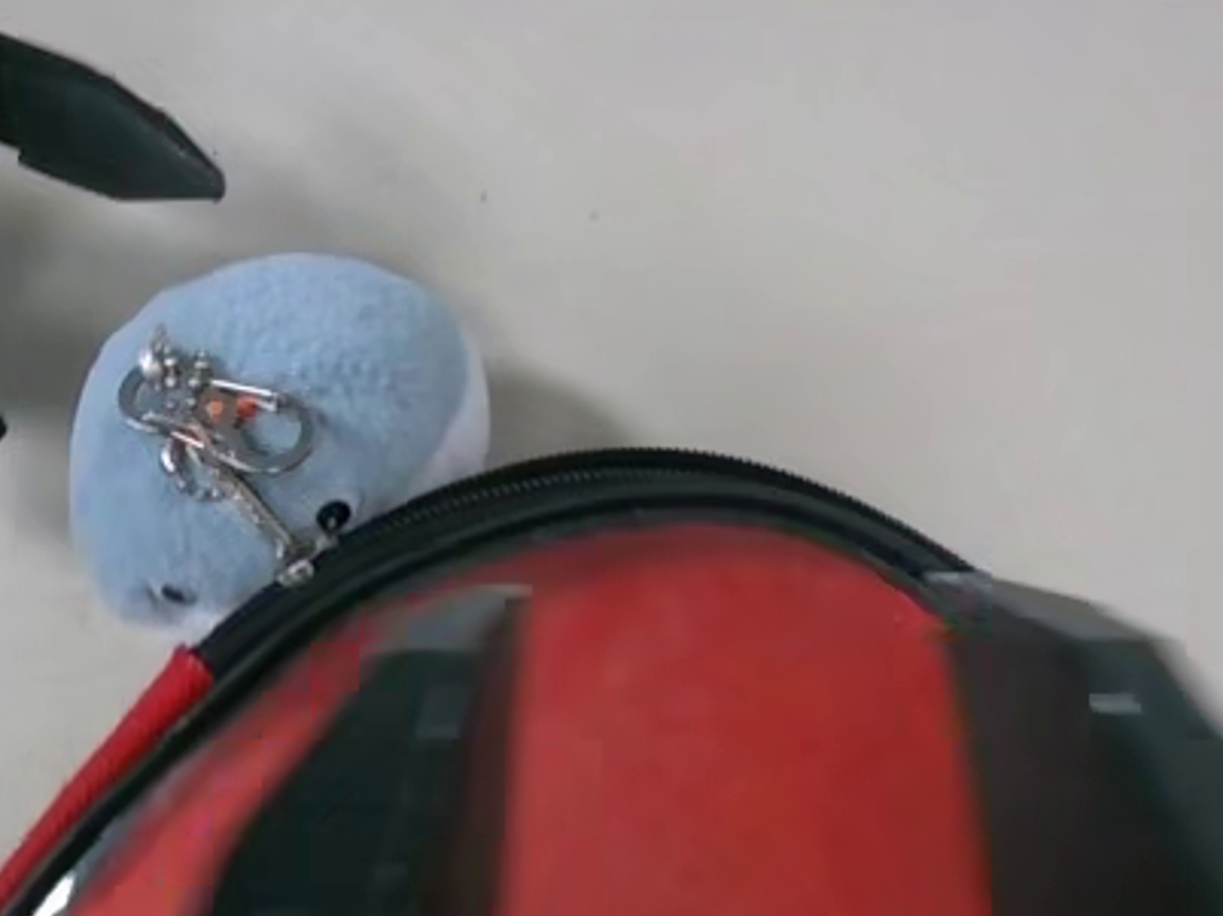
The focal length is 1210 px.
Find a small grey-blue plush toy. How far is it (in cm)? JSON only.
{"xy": [281, 397], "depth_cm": 19.6}
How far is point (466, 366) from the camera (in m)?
0.211
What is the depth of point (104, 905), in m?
0.151
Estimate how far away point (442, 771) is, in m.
0.072
